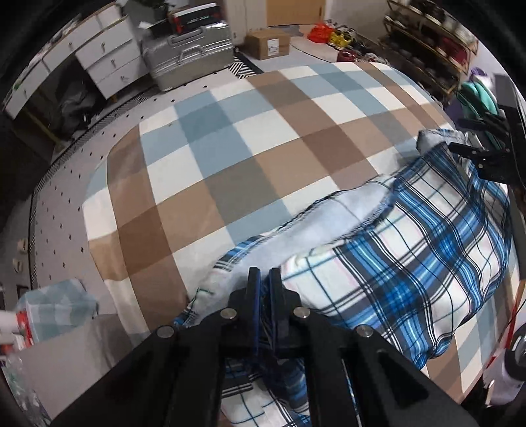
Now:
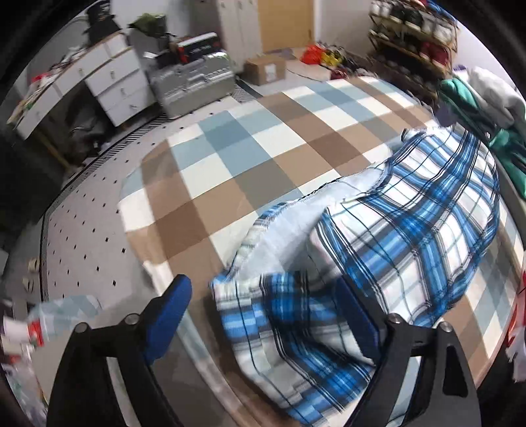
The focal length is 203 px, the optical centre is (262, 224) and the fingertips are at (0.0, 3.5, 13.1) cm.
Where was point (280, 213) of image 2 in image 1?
[247, 255]
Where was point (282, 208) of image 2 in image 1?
[251, 247]
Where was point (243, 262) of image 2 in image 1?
[202, 310]
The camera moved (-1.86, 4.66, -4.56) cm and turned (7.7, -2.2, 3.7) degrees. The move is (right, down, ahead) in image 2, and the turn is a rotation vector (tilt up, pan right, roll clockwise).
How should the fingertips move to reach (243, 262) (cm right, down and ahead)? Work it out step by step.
Match in image 1: (202, 310)
Lens distortion: small
With the camera's turn undone = (202, 310) rotated by (-7.7, 2.2, -3.7) degrees = (213, 347)
Parallax in y = 347 - 262 = 85 px
Pixels from centre = 347 - 224 = 123 px
Depth = (focal length * move down - pixels from centre * move ahead) / parallax = (203 * 4.66 - 123 * (-4.56)) / 85 = (945.98 - (-560.88)) / 85 = 1506.86 / 85 = 17.7 cm
Right of the camera = (x - centre x) * depth / focal length = (243 - 262) * 17.7 / 203 = -1.7 cm
Down from the camera = (y - centre y) * depth / focal length = (262 - 224) * 17.7 / 203 = 3.3 cm
Offset = (right, down, depth) - fingertips = (-1.7, 3.3, 17.7) - (0.0, 3.5, 13.1) = (-1.7, -0.2, 4.6) cm
If I closed now, would that point be between the fingertips? no
